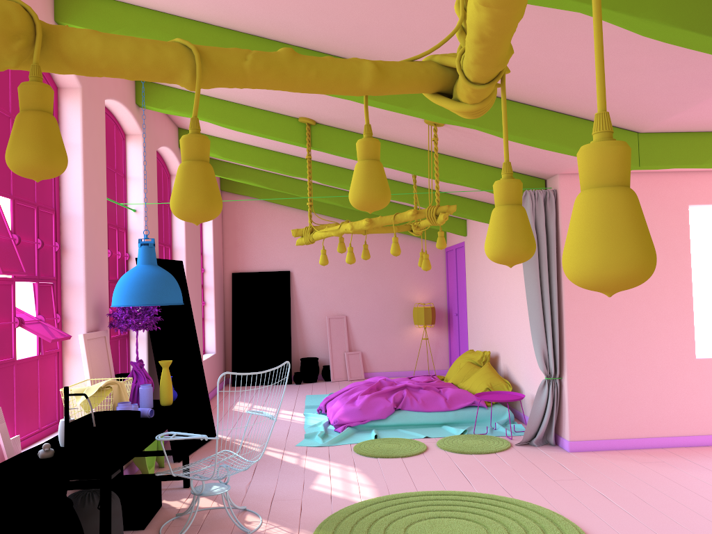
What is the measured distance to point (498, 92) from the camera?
15.4 feet

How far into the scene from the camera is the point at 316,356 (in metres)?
12.3

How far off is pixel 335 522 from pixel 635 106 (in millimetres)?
3710

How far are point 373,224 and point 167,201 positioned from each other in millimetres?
4121

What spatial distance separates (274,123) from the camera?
22.1 ft

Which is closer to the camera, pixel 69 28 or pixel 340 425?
pixel 69 28

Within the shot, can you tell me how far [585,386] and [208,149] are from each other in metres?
6.09

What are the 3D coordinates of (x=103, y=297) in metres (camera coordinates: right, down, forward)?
(-2.25, 0.21, 5.49)

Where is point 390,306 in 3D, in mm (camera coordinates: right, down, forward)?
(695, 649, 12448)

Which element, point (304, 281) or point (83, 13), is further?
point (304, 281)

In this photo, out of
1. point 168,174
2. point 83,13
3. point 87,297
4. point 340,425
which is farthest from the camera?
point 168,174

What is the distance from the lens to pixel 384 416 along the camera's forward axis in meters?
7.75

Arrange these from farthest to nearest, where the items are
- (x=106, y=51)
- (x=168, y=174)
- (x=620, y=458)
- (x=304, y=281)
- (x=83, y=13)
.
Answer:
(x=304, y=281), (x=168, y=174), (x=620, y=458), (x=83, y=13), (x=106, y=51)

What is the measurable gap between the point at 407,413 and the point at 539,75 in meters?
4.81

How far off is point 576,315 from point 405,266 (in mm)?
6155

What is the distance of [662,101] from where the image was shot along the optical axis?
4.20m

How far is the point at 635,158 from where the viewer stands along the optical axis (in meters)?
4.85

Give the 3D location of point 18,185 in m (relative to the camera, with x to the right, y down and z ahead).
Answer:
(-2.44, -0.64, 4.45)

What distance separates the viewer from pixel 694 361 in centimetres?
657

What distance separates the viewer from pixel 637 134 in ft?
15.9

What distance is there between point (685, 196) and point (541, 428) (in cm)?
293

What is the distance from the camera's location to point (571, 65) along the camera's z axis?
3992 millimetres

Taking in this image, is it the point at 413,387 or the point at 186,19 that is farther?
the point at 413,387
